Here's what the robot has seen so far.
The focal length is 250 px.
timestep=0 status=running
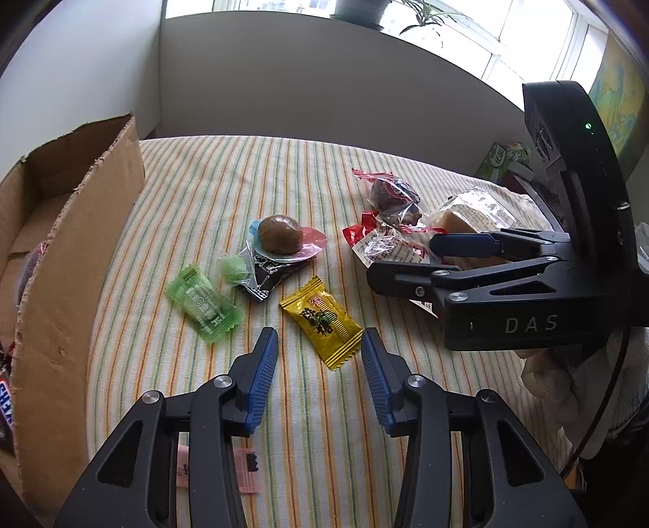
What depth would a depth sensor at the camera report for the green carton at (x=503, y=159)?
approximately 64.3 cm
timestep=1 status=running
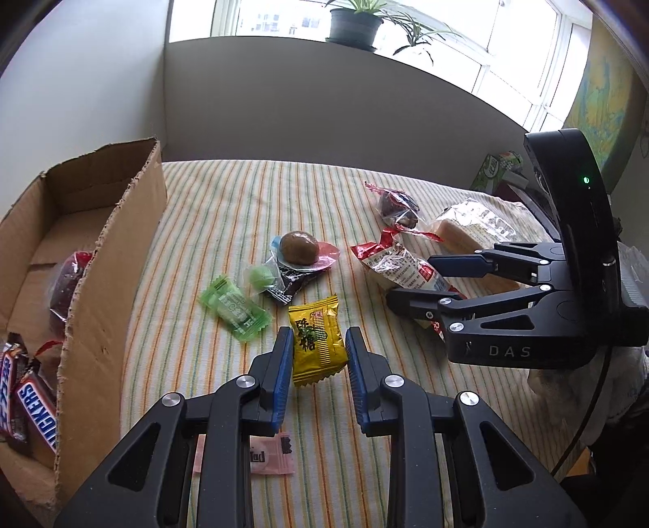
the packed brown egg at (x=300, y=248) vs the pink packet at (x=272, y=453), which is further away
the packed brown egg
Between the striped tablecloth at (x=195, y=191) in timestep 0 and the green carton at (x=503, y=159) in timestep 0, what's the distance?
approximately 94.5 cm
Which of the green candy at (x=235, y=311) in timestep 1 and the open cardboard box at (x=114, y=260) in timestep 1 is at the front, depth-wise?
the open cardboard box
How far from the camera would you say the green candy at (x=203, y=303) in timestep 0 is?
approximately 12.1 cm
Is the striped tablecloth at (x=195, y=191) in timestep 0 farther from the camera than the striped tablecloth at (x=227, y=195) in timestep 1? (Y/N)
N
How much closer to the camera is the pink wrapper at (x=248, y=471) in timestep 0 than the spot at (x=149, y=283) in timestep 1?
6.4 cm
